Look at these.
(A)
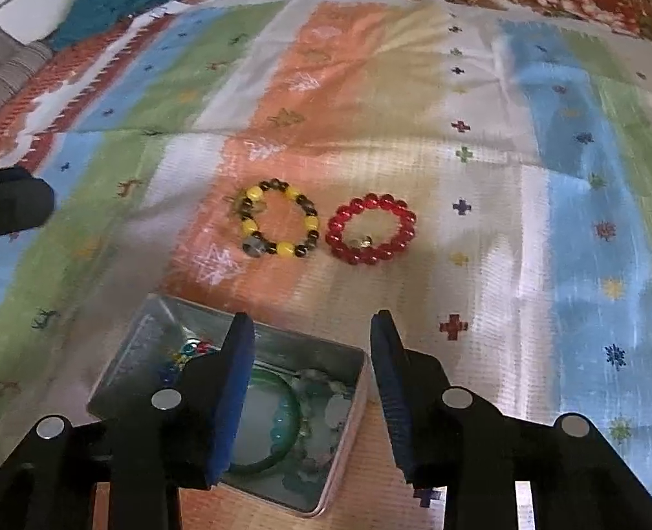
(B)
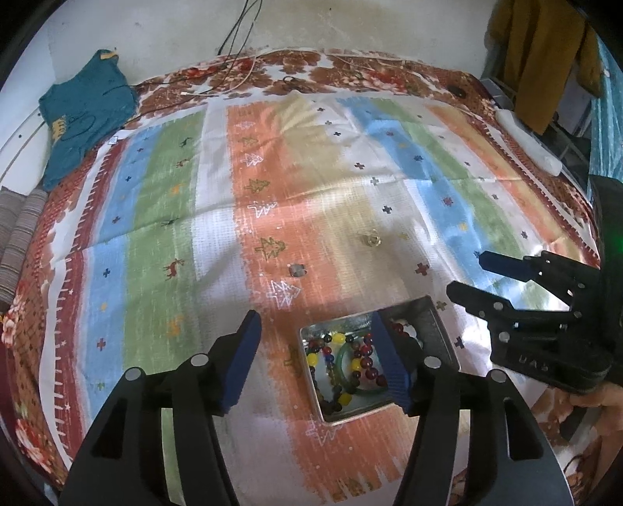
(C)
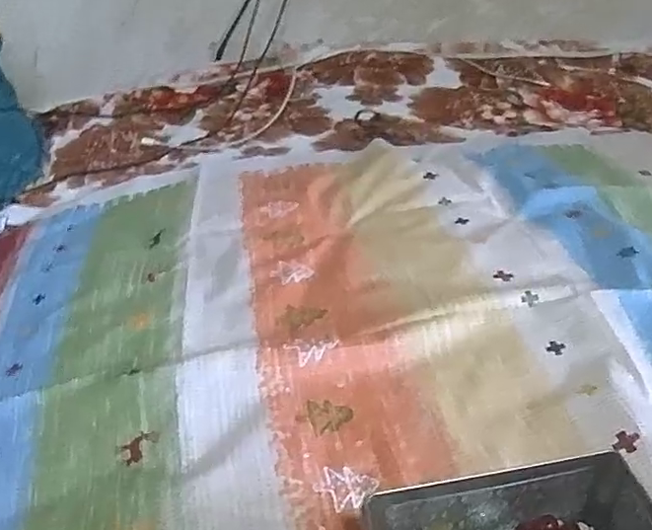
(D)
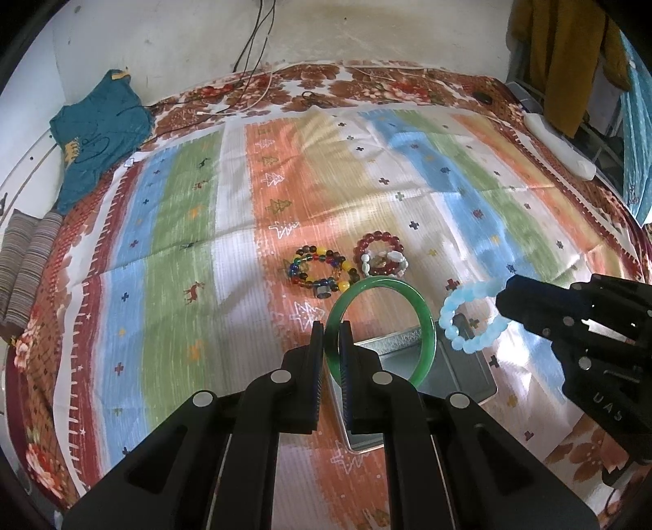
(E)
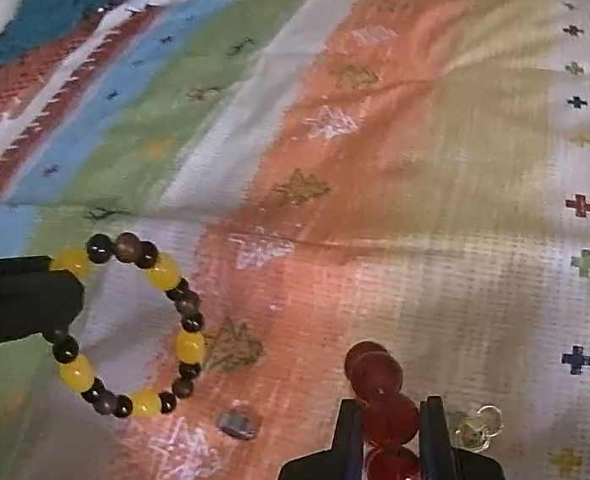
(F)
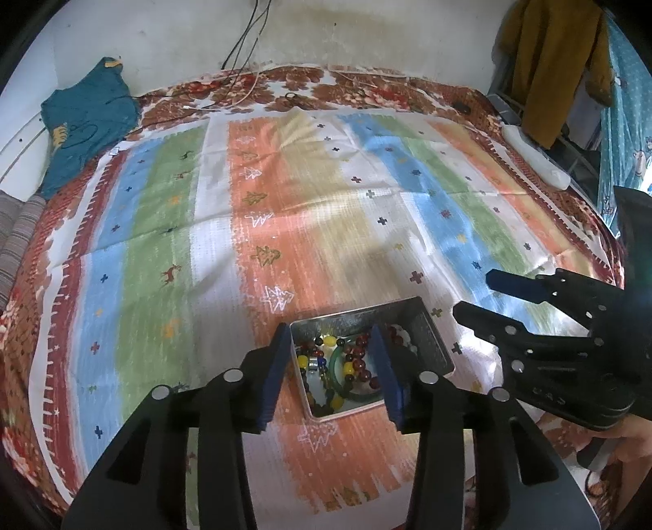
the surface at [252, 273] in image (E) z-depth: 31.9 cm
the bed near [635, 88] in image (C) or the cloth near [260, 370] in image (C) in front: the cloth
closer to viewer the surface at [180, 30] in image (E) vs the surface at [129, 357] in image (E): the surface at [129, 357] in image (E)
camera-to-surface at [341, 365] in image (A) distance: 21.9 cm
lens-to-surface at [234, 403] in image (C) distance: 43.1 cm
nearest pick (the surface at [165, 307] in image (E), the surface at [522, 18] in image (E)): the surface at [165, 307] in image (E)
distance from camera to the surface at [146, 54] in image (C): 110.7 cm
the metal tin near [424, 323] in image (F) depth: 24.6 cm
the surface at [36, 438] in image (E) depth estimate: 27.9 cm
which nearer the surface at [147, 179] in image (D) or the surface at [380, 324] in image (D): the surface at [380, 324] in image (D)
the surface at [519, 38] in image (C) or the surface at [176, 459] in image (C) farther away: the surface at [519, 38] in image (C)
